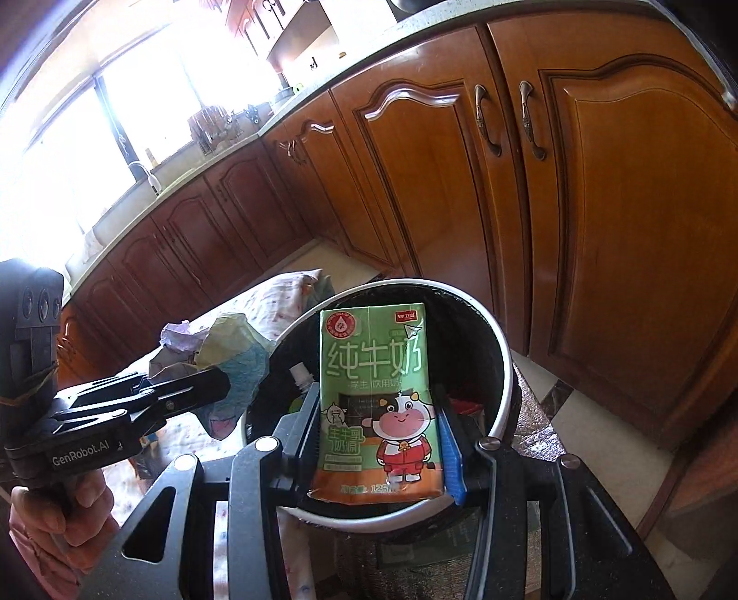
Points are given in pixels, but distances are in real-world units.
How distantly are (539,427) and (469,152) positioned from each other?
44.2 cm

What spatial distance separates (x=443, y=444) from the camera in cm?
8.5

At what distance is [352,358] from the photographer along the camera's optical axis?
0.10 meters

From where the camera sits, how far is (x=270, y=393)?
0.23 metres

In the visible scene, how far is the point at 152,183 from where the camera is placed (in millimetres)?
1237

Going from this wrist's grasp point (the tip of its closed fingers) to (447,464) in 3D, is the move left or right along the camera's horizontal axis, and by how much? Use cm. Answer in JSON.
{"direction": "right", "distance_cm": 2.2}

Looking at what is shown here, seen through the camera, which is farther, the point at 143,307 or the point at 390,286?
the point at 143,307

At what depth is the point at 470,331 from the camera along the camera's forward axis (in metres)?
0.21

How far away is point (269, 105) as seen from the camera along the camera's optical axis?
53.02 inches

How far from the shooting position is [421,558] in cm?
24.5

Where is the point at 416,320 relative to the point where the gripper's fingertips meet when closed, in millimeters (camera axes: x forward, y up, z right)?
(-20, 35, 15)

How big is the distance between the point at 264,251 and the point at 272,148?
583mm

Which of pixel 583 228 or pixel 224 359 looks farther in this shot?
pixel 583 228

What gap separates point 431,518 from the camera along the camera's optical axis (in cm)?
12.5

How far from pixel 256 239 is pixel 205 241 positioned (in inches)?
11.60

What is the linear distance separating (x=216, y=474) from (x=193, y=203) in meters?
1.55

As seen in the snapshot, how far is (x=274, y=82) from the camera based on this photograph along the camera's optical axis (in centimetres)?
142.0

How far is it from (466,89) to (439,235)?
0.36 m

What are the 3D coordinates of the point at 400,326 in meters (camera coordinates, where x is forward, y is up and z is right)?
(0.108, -0.004, 0.010)

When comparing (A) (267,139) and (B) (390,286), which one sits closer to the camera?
(B) (390,286)

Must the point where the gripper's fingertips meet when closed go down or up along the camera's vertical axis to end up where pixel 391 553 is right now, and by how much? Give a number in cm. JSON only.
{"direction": "down", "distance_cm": 25.6}

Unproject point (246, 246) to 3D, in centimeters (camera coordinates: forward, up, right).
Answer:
(142.8, 38.3, -70.8)

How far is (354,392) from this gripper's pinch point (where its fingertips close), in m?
0.03

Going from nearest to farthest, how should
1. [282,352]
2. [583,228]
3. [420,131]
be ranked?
[282,352], [583,228], [420,131]

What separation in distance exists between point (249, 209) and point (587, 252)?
4.902ft

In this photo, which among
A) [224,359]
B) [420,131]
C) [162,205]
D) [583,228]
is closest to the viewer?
[224,359]

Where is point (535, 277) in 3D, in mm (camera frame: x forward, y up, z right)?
(448, 70, 290)
